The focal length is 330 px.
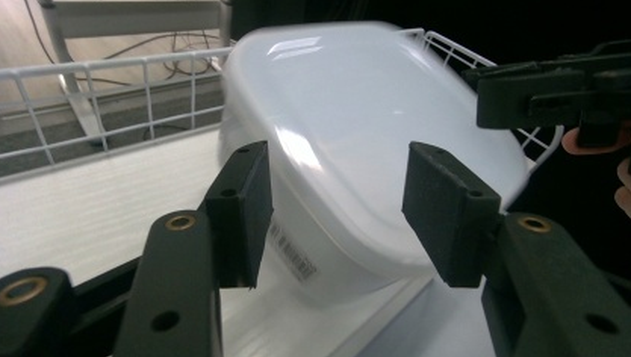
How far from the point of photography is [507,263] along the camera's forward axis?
0.070 m

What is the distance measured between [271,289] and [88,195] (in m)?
0.247

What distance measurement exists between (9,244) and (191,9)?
1.317 m

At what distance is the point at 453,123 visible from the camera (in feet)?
1.013

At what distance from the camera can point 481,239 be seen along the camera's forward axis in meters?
0.083

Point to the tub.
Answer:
[351,138]

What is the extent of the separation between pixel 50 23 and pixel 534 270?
1683mm

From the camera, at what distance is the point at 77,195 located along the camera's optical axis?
15.10 inches

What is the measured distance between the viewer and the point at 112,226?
0.366 m

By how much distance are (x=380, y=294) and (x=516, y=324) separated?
31.8cm

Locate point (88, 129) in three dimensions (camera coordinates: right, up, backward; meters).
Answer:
(-0.904, 0.196, -1.300)

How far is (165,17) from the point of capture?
4.431 ft

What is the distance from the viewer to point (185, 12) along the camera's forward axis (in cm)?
136.8

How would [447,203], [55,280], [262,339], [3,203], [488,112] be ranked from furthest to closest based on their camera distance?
[3,203] → [262,339] → [488,112] → [447,203] → [55,280]

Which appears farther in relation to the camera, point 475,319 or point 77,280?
point 475,319

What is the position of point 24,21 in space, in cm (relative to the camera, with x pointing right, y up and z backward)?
(-139.6, 75.3, -157.1)

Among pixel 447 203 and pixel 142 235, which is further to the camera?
pixel 142 235

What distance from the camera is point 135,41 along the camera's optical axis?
6.053ft
